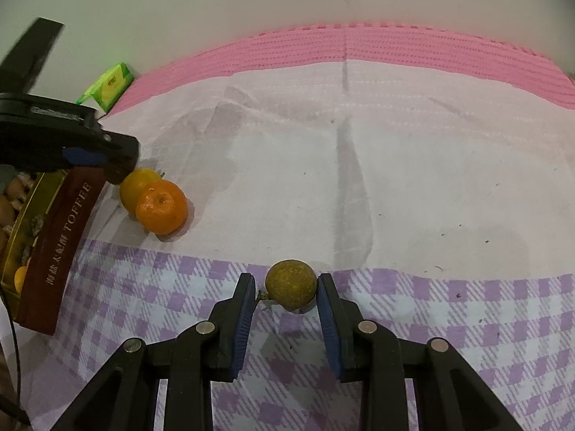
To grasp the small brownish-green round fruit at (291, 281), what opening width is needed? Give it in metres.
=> Best guess: 0.025 m.
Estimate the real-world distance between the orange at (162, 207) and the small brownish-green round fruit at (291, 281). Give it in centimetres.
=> Just about 10.0 cm.
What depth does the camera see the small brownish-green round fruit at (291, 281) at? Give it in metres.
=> Depth: 0.111 m.
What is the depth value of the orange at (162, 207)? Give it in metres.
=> Close to 0.151 m.
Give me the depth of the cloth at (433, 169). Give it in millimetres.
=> Its depth is about 145 mm.
